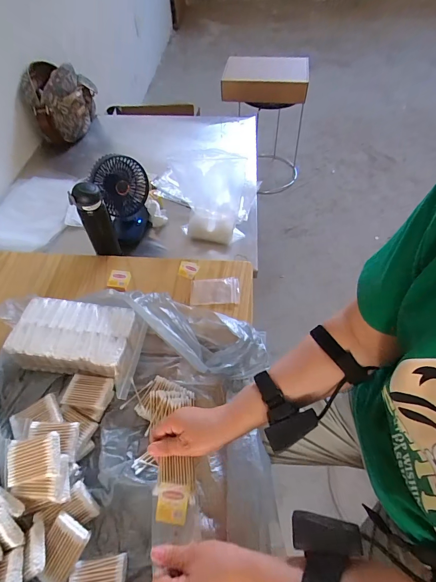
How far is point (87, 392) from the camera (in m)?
0.55
